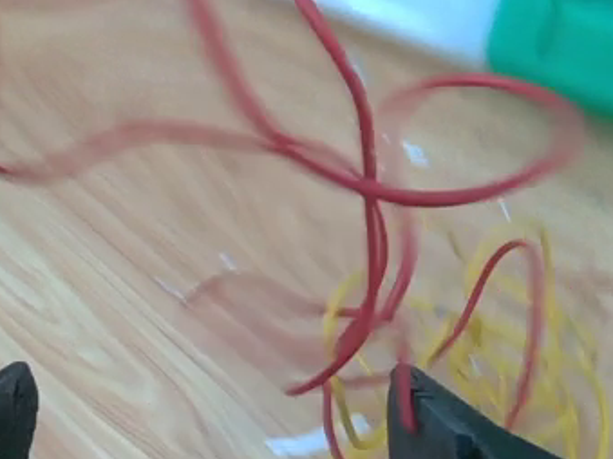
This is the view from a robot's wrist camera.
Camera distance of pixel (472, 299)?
263 mm.
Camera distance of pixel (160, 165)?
312 mm.
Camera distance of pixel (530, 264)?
264 mm.
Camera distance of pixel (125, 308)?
292 mm.
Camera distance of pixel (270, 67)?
317 mm.
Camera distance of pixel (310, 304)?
276 mm.
